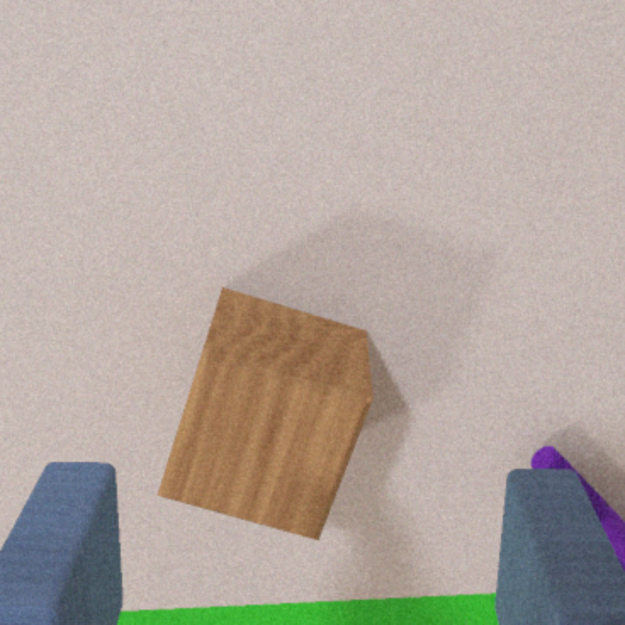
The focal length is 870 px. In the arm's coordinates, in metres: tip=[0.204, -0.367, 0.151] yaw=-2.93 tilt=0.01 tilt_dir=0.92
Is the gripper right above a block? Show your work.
Block: pixel (270, 415)
Going straight down, the gripper lands at: (319, 234)
Gap right in the image ~ -0.010 m
Gap up in the image ~ -0.028 m
Image right, in the arm's axes = (cos(yaw), sin(yaw)) = (cos(-2.93), sin(-2.93)) = (-0.978, -0.210)
Image up, in the arm's axes = (-sin(yaw), cos(yaw)) = (0.210, -0.978)
Move = gap right * image right + gap up * image up = -0.010 * (-0.978, -0.210) + (-0.028) * (0.210, -0.978) = (0.004, 0.029) m
New position = tip + move = (0.204, -0.367) + (0.004, 0.029) = (0.208, -0.338) m
Length of the move = sqrt(0.004**2 + 0.029**2) = 0.029 m
Lined up (within 0.02 m)? 0.029 >= 0.02, so no
